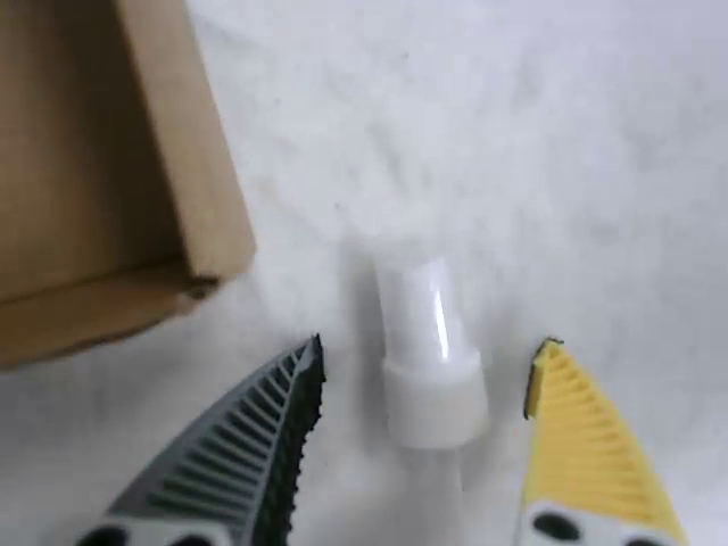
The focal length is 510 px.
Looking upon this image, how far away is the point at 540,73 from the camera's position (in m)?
0.146

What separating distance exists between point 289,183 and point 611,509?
10.3cm

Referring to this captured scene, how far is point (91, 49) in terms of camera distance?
5.50 inches

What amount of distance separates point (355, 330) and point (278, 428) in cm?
4.8

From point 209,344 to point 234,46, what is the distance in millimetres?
80

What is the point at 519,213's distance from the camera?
0.486ft

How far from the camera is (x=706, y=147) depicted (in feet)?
0.503

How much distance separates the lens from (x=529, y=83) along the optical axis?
0.145m

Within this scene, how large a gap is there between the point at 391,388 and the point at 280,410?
0.135 ft

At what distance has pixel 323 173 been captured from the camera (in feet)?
0.460

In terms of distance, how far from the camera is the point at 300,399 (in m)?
0.112

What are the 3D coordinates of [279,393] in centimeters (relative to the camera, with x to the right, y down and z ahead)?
(-1.9, 2.5, 11.0)

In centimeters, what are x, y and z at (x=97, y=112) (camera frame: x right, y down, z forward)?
(-7.4, -4.5, 14.1)

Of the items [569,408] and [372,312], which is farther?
[372,312]

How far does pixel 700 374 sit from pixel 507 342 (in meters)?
0.062

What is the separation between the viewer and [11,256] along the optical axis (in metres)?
0.140

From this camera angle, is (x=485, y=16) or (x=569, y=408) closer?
(x=569, y=408)

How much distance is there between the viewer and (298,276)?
140 mm

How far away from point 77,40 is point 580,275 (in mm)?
155

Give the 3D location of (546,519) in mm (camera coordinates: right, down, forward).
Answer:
(27, 37, 78)

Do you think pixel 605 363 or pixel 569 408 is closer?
pixel 569 408
